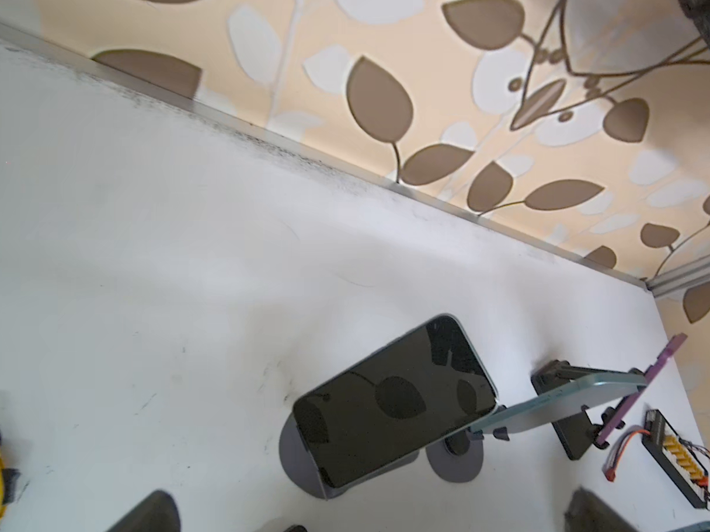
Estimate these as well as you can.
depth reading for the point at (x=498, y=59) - 423 mm
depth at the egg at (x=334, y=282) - egg not found
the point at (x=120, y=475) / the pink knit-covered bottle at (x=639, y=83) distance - no pink knit-covered bottle in view
